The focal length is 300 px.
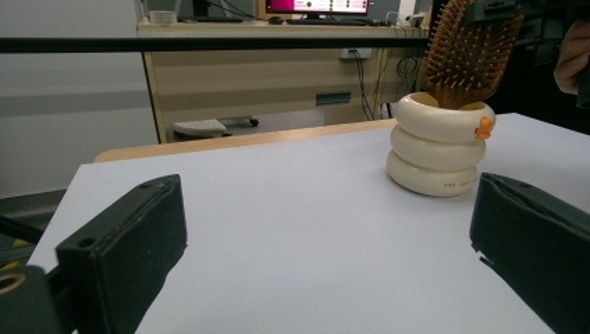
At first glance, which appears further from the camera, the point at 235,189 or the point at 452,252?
the point at 235,189

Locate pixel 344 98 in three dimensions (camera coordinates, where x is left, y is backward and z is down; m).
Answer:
(-0.272, -1.681, -0.384)

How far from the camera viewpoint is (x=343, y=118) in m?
1.746

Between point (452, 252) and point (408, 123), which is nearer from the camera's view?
point (452, 252)

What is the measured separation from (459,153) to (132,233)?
319 millimetres

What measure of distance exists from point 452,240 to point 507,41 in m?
0.210

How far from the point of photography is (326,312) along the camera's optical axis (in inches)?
8.06

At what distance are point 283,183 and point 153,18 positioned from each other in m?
1.166

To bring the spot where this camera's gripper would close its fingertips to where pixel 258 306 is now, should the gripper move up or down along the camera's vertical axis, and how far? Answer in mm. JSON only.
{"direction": "down", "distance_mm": 89}

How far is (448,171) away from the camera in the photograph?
321 mm

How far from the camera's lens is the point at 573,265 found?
0.063 meters

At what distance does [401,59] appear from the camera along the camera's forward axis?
66.87 inches

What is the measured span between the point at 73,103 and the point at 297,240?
1297 mm

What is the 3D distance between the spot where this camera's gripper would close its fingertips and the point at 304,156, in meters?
0.315

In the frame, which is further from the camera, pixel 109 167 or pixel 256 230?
pixel 109 167

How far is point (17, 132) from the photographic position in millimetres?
1140

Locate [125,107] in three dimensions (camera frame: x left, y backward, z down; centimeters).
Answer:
(71.1, -126.0, -24.9)

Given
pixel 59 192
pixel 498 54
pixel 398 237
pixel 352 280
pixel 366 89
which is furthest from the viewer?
pixel 366 89

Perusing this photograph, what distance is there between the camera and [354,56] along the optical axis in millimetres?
1564

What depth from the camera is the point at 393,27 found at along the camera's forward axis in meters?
1.517

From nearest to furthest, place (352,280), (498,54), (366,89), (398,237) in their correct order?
(352,280) < (398,237) < (498,54) < (366,89)

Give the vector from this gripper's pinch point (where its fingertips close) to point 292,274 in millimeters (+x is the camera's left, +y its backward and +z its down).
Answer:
(12, -120, 76)

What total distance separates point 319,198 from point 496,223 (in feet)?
0.824

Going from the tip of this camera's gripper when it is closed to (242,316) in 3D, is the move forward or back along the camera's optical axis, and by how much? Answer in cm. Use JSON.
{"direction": "forward", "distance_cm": 8.7}

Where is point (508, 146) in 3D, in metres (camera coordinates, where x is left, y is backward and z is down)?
(-0.340, -0.478, -0.032)

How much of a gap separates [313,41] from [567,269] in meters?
1.190

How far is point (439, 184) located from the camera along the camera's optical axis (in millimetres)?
325
